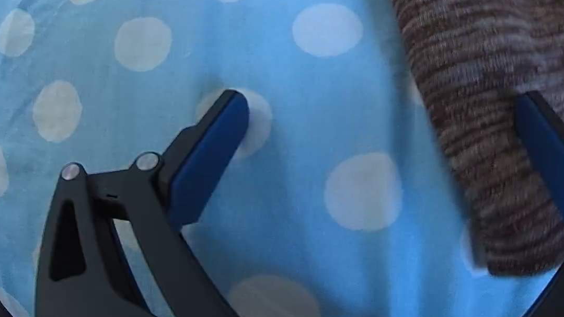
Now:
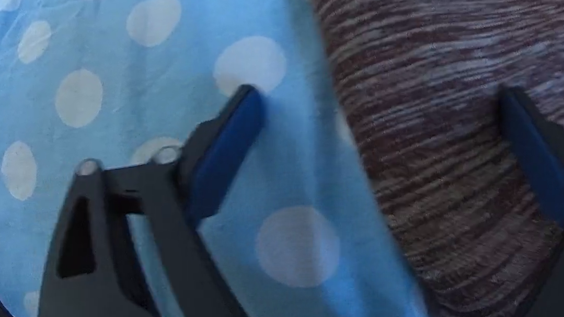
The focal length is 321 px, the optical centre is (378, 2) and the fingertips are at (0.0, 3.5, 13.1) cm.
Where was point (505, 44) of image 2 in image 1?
[537, 31]
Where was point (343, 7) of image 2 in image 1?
out of view
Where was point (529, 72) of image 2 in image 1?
[558, 55]
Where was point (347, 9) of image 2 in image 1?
out of view
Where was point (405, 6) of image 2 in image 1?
out of view
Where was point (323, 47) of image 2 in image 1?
[396, 20]
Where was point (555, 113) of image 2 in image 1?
out of view
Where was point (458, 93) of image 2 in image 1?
[508, 59]
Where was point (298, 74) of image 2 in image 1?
[372, 40]
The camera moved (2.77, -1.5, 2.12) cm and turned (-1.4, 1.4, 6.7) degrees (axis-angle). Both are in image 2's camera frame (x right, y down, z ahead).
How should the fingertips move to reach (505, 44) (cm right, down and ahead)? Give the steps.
Same point in image 1: (537, 31)
Lens distortion: noticeable, but triangulation still works here
With the camera's turn undone = (537, 31) rotated by (1.4, -1.4, -6.7) degrees = (529, 5)
Disparity in y = 5 − 44 = -39 px
Pixels from centre = 5 − 2 = 3 px
Depth = (focal length × move down − pixels from centre × move ahead) ÷ disparity = (321 × (-1.5) − 3 × 2.12) ÷ (-39) = (-481.5 − 6.36) ÷ (-39) = -487.86 ÷ (-39) = 12.5 cm
Right of the camera ≈ 5.3 cm
Down from the camera ≈ 1.8 cm
Offset = (right, down, depth) − fingertips = (5.3, 1.8, 12.5) − (0.0, 3.5, 13.1) = (5.3, -1.7, -0.6) cm
Between the fingers? no
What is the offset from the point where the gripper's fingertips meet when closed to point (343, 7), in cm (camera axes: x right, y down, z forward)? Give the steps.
Same point in image 1: out of view, so can't triangulate
Depth ≈ 12.1 cm
Right of the camera = (x − centre x) × depth ÷ focal length = (343 − 378) × 12.1 ÷ 321 = -1.3 cm
Down from the camera = (y − centre y) × depth ÷ focal length = (7 − 2) × 12.1 ÷ 321 = 0.2 cm
Offset = (right, down, depth) − fingertips = (-1.3, 0.2, 12.1) − (0.0, 3.5, 13.1) = (-1.3, -3.3, -1.0) cm
Between the fingers? no
